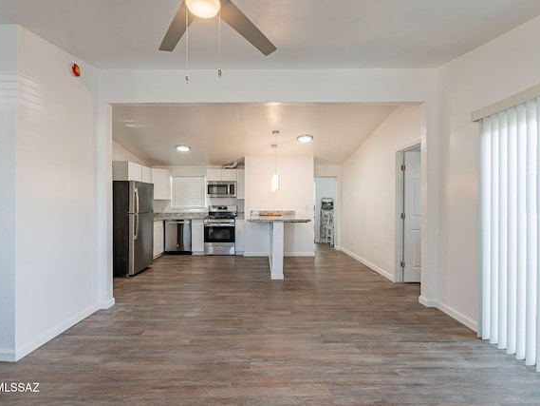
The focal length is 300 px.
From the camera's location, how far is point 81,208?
3.12 metres

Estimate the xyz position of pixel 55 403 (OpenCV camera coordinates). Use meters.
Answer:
(-1.30, 1.21, 1.78)

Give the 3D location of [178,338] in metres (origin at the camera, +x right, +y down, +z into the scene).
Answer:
(-0.82, 1.22, 2.68)

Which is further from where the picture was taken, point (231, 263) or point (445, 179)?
point (231, 263)

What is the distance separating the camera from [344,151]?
685 cm

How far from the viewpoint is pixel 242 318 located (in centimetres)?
319

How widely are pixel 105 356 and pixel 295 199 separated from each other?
5.27 m

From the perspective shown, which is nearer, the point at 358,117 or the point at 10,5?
the point at 10,5

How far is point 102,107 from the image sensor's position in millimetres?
3400

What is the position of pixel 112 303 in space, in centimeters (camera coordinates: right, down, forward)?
(-188, 120, 353)

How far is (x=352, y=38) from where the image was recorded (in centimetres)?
273

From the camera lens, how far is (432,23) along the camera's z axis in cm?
251

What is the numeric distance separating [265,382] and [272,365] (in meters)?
0.22

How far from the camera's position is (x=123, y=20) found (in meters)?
2.38

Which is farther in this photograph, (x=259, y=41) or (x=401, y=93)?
(x=401, y=93)

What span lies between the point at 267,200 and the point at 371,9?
5.01 meters

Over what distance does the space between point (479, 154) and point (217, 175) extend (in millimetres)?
5483

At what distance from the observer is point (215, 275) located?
5.09 metres

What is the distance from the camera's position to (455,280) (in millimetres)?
3272

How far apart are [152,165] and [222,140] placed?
2.55 metres

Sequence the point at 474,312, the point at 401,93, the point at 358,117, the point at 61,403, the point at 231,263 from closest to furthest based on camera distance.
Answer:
the point at 61,403
the point at 474,312
the point at 401,93
the point at 358,117
the point at 231,263

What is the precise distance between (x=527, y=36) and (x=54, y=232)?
14.2 feet

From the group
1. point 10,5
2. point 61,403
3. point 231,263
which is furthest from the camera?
point 231,263
